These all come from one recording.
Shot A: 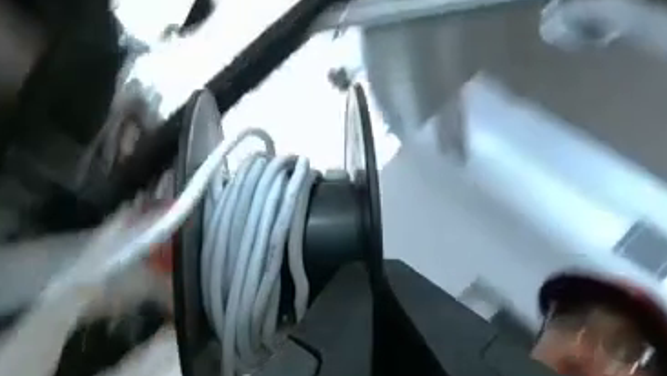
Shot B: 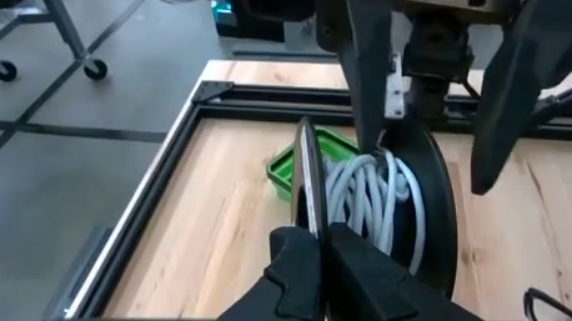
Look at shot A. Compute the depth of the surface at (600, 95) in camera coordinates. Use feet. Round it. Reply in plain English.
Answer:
Roughly 10 feet from the viewpoint.
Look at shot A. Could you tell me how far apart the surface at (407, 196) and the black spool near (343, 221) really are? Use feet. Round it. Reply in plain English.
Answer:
roughly 12 feet
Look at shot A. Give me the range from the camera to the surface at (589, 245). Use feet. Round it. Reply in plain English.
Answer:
Depth: 10 feet.
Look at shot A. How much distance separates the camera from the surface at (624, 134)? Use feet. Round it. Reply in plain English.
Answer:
That's 10 feet.
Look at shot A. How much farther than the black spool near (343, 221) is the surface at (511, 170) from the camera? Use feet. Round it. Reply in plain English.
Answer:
The surface at (511, 170) is 11 feet farther back.
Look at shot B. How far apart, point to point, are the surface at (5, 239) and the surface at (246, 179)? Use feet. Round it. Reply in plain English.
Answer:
They're about 5 feet apart.
